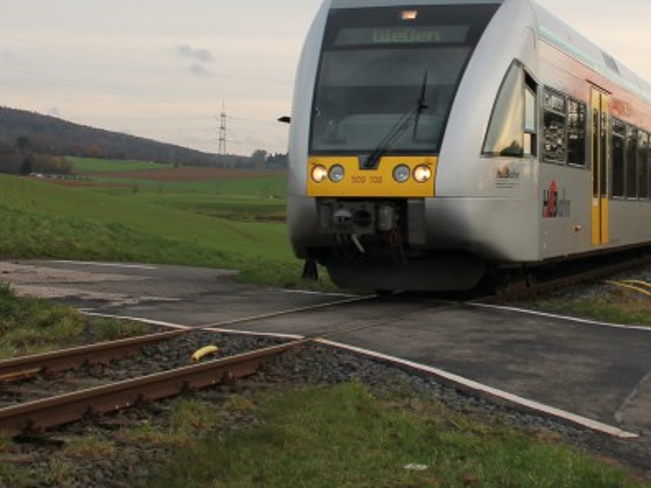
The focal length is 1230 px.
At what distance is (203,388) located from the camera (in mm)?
8783

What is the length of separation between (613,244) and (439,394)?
1154 cm

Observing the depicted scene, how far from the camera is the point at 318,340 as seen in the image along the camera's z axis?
11.0m

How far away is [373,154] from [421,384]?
16.9ft

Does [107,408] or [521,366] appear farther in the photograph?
[521,366]

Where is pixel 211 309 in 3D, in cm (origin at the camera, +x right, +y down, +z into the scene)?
(-124, 71, 1407)

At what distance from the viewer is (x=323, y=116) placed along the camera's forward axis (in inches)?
565

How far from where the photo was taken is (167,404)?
8.13m

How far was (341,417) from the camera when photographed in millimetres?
7714

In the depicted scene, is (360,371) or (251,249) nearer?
(360,371)

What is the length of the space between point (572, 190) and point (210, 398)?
9236 millimetres

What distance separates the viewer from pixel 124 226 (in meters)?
33.7

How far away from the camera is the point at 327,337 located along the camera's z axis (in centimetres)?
1147

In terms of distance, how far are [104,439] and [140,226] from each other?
3101 cm

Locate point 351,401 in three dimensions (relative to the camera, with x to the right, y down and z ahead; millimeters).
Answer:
(182, 1020, 8200)

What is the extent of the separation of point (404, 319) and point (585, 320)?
6.59ft

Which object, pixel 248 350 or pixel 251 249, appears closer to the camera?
pixel 248 350

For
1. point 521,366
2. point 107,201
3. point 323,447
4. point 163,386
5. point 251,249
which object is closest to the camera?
point 323,447

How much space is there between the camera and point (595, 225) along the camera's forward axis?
18.1 meters

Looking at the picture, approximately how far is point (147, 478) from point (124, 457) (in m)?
0.32

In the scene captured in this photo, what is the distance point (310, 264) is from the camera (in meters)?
15.9

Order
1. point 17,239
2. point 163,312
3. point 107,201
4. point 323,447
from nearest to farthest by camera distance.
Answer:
point 323,447, point 163,312, point 17,239, point 107,201

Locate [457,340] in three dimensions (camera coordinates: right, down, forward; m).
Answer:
(1.22, 0.89, 11.46)
